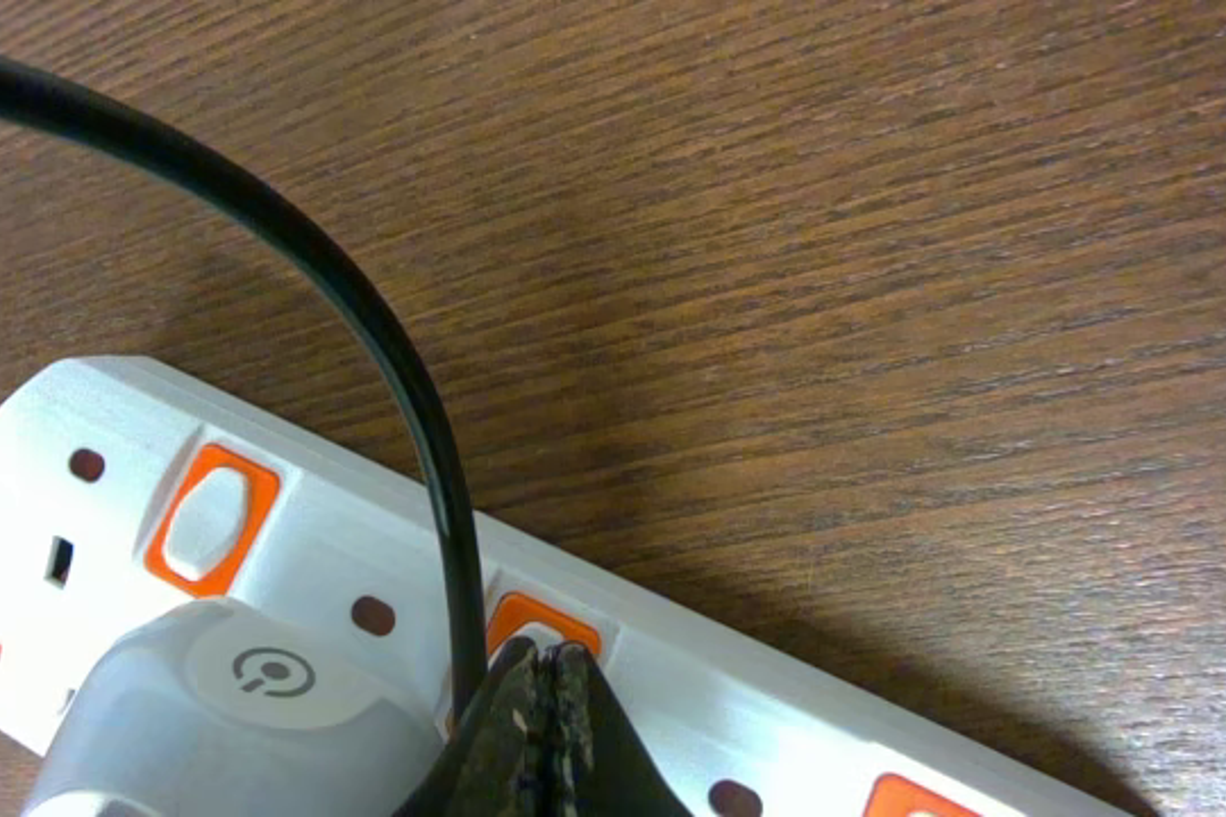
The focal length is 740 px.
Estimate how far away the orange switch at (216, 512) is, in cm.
10.9
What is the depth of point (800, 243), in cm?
10.9
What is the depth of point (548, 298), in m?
0.120
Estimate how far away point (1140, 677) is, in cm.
10.2
